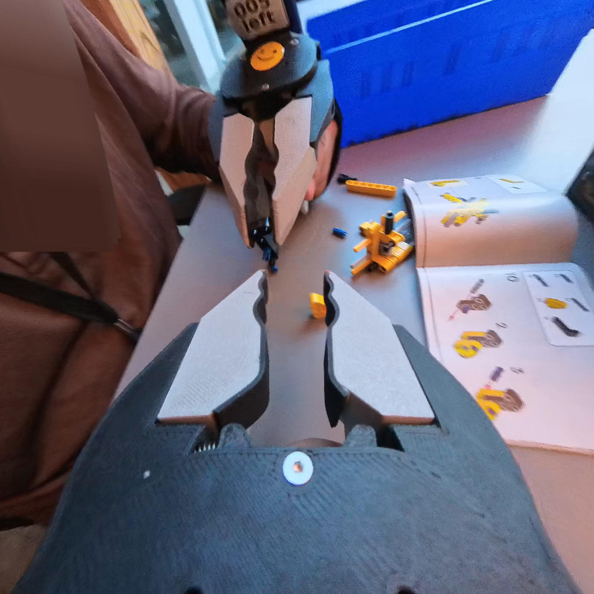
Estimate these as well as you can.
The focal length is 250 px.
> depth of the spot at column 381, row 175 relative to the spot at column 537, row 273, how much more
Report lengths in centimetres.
About 11.3 centimeters
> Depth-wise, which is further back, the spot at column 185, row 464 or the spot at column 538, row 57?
The spot at column 538, row 57
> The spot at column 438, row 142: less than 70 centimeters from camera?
Yes
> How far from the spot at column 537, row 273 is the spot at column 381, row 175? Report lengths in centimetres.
About 18.2 centimeters
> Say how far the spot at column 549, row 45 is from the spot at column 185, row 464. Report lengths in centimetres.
About 46.5 centimeters
